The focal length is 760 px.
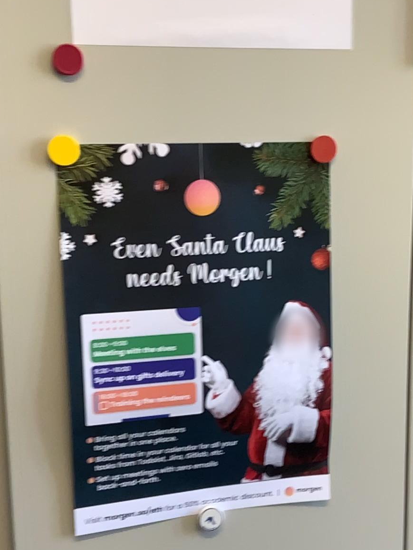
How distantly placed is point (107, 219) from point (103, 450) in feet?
0.82

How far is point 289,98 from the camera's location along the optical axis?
820 mm

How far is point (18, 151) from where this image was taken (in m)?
0.76

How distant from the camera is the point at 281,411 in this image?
860 millimetres

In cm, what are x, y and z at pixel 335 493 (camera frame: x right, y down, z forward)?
(16, 26, 91)

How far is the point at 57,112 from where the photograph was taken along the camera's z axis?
77cm

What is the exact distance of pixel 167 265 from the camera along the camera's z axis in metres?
0.81

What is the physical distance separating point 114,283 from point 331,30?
1.17ft

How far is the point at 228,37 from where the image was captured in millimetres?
792

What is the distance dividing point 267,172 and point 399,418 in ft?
1.13

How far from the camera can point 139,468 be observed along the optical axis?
0.84 meters

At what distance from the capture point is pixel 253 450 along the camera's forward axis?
868mm

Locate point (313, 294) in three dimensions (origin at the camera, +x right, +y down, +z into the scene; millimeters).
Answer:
(122, 22, 859)

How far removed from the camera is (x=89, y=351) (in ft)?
2.62

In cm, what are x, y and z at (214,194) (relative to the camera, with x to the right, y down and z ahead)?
(1, -9, 81)
